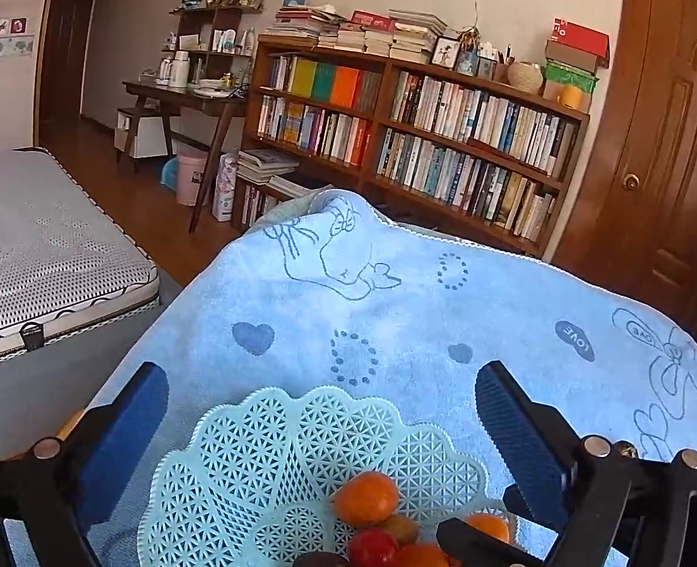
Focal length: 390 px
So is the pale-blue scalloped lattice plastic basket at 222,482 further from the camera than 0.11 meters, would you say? Yes
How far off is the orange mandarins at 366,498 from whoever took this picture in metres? ~0.20 meters
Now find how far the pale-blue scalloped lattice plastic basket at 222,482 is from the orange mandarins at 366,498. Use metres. ~0.08 meters
